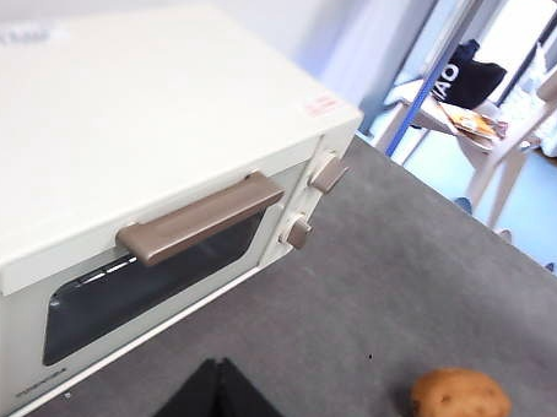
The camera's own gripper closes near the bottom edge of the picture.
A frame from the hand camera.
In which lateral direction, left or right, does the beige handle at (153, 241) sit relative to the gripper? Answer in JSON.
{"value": "left"}
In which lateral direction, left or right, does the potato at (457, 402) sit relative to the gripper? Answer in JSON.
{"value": "right"}
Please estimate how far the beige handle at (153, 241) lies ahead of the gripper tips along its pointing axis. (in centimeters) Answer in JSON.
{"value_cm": 21.1}
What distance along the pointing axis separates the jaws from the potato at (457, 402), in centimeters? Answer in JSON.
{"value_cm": 32.1}
